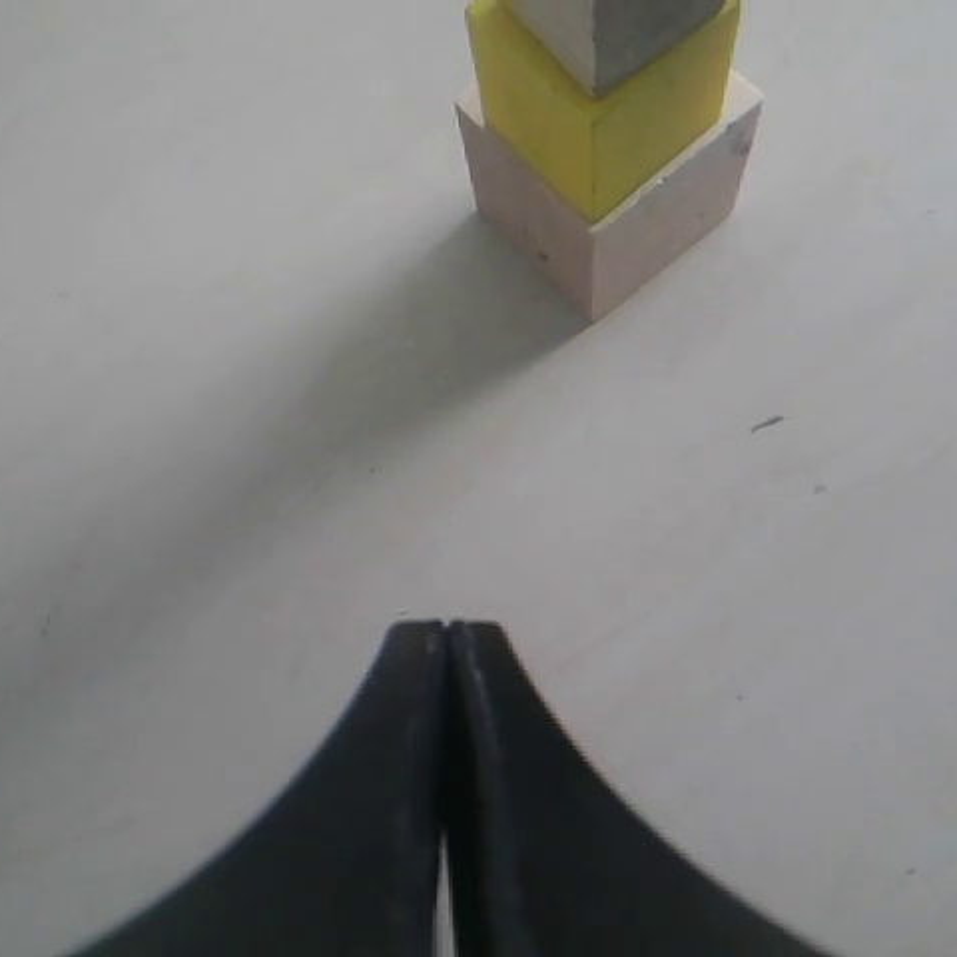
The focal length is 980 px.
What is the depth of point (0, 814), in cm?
39.0
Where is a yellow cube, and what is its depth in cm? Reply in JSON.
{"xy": [593, 148], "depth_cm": 30.2}
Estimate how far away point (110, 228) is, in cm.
46.4
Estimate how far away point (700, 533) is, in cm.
38.5
